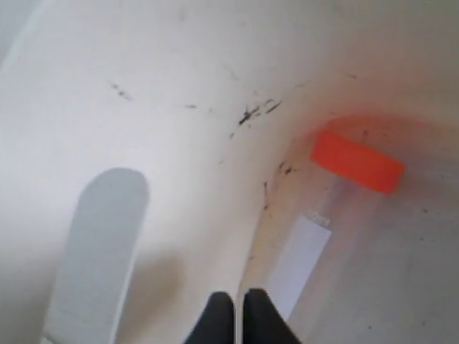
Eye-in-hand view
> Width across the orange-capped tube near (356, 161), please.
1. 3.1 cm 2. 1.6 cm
2. 1.6 cm
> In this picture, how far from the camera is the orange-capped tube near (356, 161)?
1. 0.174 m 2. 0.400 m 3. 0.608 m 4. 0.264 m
1. 0.174 m
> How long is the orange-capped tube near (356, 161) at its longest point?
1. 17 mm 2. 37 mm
2. 37 mm
